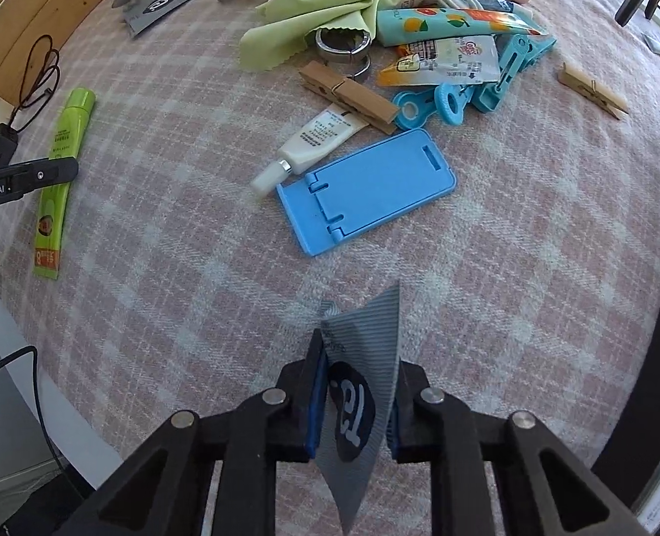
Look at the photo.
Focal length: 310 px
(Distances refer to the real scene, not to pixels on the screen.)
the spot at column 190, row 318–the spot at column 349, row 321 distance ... 4 inches
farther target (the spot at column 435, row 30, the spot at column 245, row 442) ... the spot at column 435, row 30
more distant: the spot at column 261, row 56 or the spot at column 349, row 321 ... the spot at column 261, row 56
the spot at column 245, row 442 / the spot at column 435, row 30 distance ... 8 inches
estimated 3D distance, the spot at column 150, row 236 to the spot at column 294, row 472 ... 6 inches
